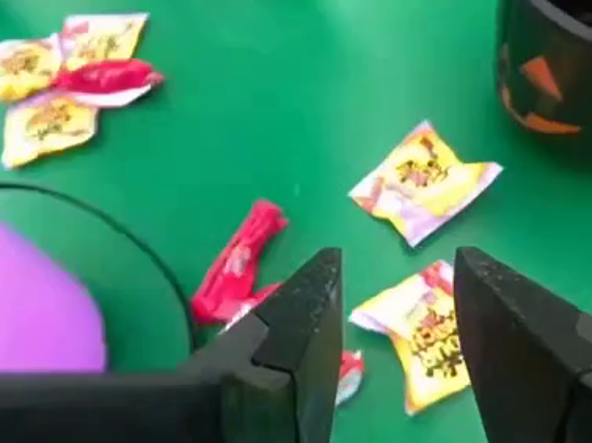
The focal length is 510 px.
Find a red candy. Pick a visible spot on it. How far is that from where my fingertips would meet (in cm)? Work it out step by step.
Where the fingertips would meet: pixel (401, 275), depth ≈ 10.9 cm
Red candy: pixel (105, 77), depth ≈ 41.6 cm
Forward = object depth − fingertip depth = 41.6 − 10.9 = 30.7 cm
Right of the fingertips ≈ -21.1 cm
Down from the fingertips ≈ -10.9 cm
Total distance = √(forward² + right² + down²) = √(30.7² + (-21.1)² + (-10.9)²) = 38.8 cm
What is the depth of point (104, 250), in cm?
36.2
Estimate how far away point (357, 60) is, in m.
0.422
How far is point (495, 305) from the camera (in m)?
0.082
